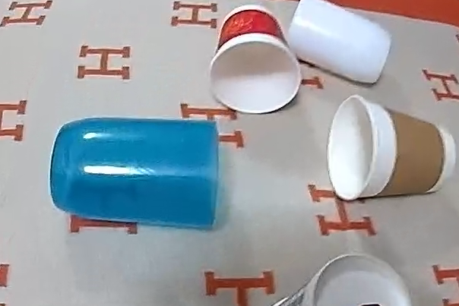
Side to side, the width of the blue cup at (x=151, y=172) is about 6.5 centimetres.
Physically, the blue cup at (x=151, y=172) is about 10.1 centimetres in length.
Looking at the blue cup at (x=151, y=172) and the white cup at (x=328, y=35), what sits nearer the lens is the blue cup.
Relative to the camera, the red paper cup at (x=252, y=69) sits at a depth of 35.8 centimetres.
